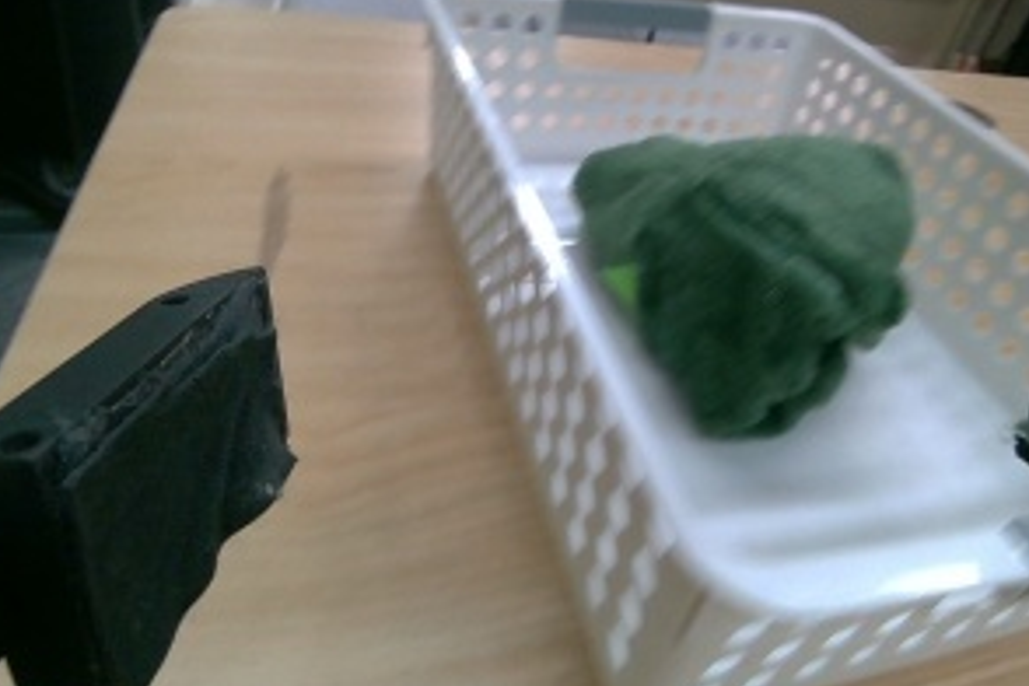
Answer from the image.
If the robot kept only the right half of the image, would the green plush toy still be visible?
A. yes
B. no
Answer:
A
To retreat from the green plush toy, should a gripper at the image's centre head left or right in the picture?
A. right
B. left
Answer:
B
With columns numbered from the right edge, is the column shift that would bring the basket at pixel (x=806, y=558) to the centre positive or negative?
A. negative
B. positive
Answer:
B
